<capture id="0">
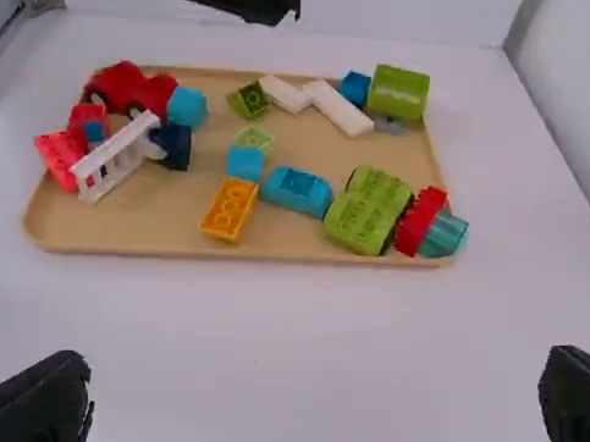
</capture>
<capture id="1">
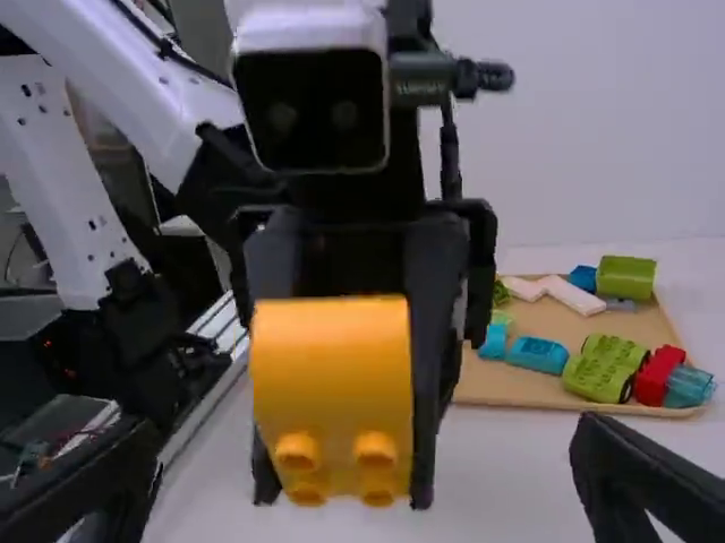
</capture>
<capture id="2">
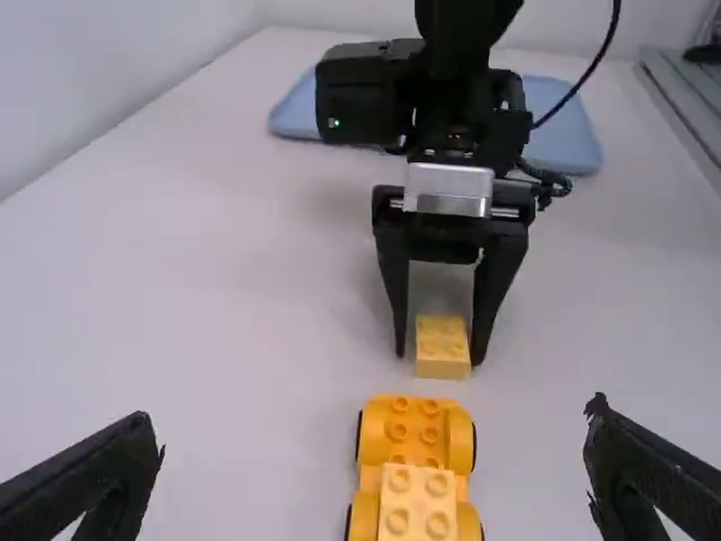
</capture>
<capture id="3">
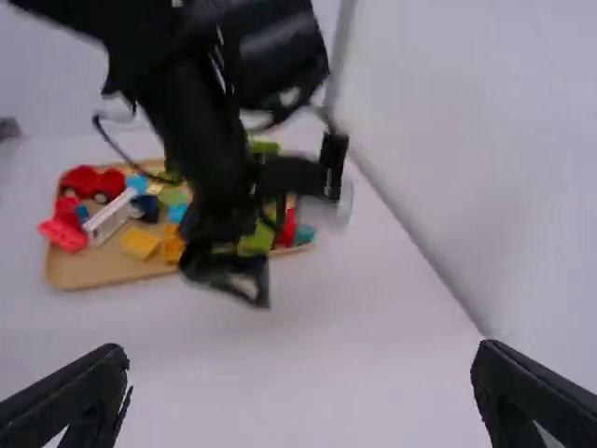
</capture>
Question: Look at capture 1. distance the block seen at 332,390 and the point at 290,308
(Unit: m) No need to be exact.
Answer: 0.02

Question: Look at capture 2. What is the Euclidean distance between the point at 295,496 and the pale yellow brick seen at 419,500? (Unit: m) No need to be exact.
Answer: 0.07

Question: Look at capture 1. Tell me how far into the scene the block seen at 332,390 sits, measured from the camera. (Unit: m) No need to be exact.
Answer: 0.08

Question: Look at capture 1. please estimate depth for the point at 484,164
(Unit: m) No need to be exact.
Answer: 0.74

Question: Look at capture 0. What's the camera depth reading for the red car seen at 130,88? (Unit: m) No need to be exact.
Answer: 0.50

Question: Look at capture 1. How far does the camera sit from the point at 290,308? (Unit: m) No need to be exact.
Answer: 0.09

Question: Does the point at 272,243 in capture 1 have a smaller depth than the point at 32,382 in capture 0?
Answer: No.

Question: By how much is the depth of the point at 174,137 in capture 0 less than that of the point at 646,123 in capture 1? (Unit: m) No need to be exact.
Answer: 0.20

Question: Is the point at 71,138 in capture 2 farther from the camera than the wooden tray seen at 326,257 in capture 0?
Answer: Yes.

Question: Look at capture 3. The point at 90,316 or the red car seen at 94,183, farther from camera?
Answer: red car seen at 94,183

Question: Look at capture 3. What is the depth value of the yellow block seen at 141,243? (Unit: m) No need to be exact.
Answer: 0.51

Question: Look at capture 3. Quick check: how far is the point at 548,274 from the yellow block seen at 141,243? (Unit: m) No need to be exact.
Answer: 0.53

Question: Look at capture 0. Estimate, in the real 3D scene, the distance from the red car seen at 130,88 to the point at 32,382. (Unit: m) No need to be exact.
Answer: 0.47

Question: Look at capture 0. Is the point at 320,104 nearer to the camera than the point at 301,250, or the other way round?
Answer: point at 301,250

